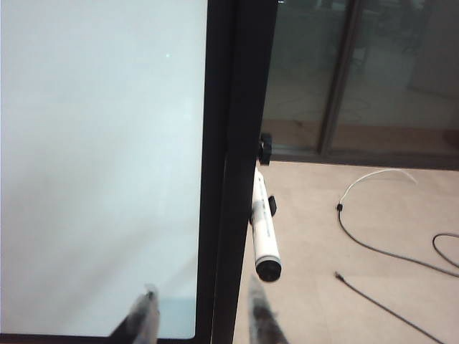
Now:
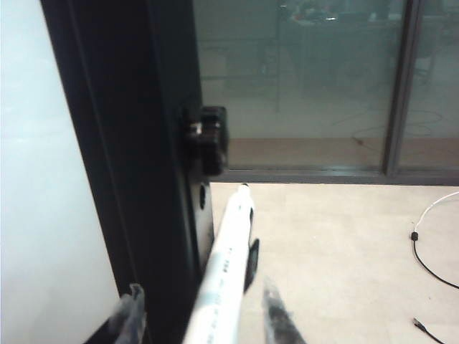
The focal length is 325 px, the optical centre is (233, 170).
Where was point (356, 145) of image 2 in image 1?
[296, 126]
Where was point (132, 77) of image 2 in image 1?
[246, 126]
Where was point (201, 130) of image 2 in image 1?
[263, 145]
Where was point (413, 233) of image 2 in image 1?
[338, 205]
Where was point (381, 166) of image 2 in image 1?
[316, 147]
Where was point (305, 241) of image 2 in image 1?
hidden
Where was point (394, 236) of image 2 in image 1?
[324, 206]
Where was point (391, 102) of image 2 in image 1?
[329, 89]
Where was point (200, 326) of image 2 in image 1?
[260, 230]
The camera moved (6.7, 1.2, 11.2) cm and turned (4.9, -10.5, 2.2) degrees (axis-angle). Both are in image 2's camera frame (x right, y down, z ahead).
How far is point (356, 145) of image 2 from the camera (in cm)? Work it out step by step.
Match in image 1: (296, 126)
Lens distortion: small
With the camera's turn undone = (296, 126) rotated by (-4.9, 10.5, -2.2) degrees = (359, 149)
Shift in y = 149 - 145 = 4 px, too small to triangulate
Depth: about 177.8 cm
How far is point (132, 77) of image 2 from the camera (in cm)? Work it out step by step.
Match in image 1: (246, 126)
Lens distortion: small
With the camera's turn undone = (246, 126) rotated by (-4.9, 10.5, -2.2) degrees = (305, 152)
Shift in x = 305 - 132 = 173 px
Pixels from centre = 305 - 233 = 72 px
Depth = (focal length * move right - pixels from centre * move ahead) / shift = (325 * 6.7 - 72 * 11.2) / 173 = (2177.5 - 806.4) / 173 = 1371.1 / 173 = 7.9 cm
